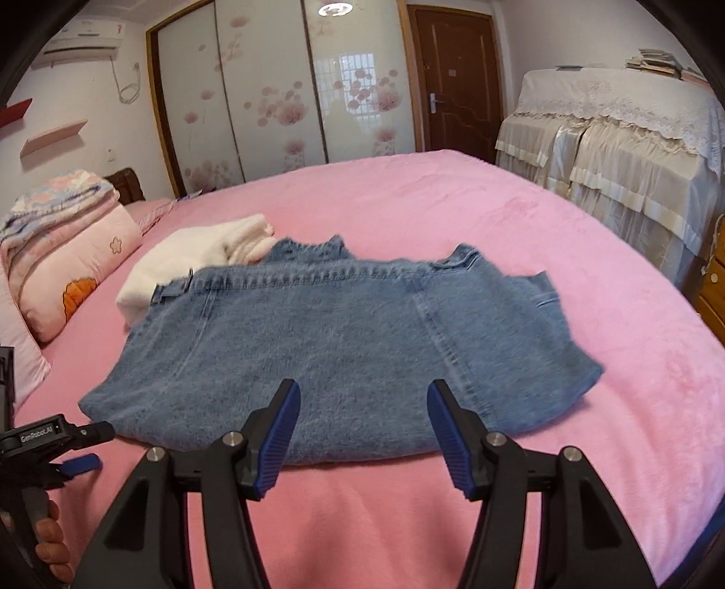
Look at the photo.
(1) Which is closest to the camera between the surface at [361, 432] and the surface at [585, 257]? Answer in JSON.
Solution: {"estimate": "surface at [361, 432]"}
(2) How far is the surface at [353, 475] from me, looking through this camera? [inches] Answer in JSON.
Solution: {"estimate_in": 7.1}
(3) Is the distance from the camera to the surface at [368, 234] smaller than the distance from the camera to the surface at [244, 89]? Answer in JSON.
Solution: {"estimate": true}
